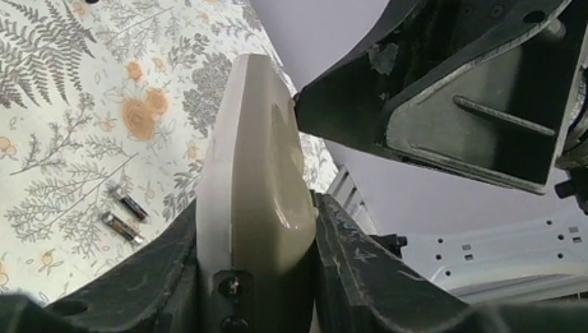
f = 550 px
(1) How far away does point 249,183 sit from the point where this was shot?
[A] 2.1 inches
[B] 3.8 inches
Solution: B
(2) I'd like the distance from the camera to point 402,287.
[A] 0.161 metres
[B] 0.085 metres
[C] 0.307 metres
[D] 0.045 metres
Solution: B
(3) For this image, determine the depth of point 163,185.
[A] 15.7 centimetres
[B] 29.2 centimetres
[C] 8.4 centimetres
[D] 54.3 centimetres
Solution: D
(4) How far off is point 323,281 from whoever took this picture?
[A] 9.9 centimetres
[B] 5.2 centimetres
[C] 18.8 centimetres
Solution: A
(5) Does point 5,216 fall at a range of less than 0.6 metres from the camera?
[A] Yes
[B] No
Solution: A
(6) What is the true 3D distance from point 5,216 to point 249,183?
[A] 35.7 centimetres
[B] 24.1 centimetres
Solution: A
